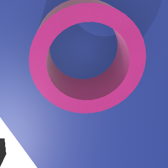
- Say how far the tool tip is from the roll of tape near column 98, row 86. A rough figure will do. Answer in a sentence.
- The separation between the fingertips and the roll of tape measures 128 mm.
